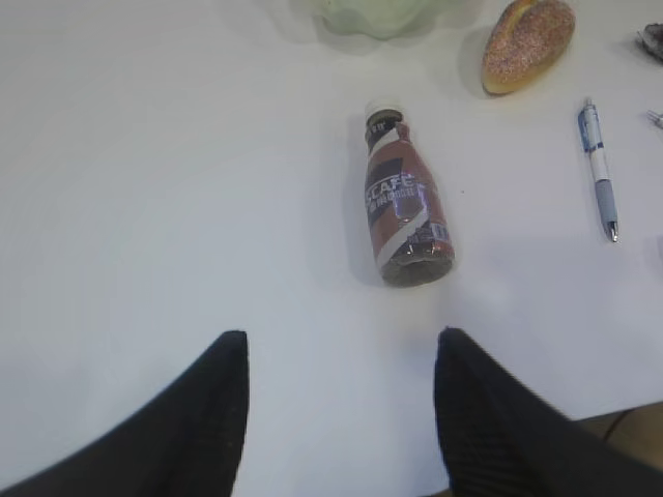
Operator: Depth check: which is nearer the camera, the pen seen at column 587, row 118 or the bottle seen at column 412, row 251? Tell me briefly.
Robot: The nearer one is the bottle.
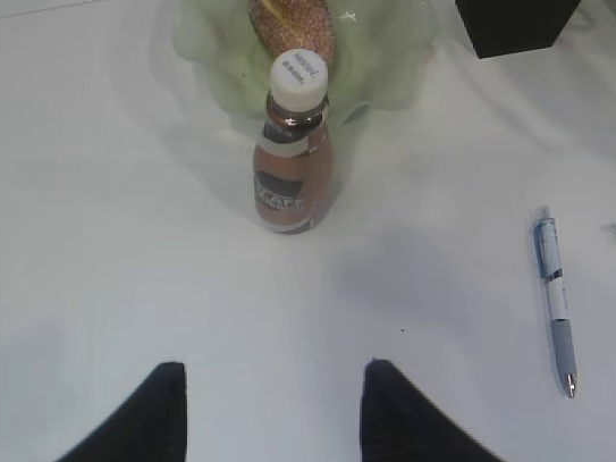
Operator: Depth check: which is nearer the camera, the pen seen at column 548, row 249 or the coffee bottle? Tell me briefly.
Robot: The nearer one is the coffee bottle.
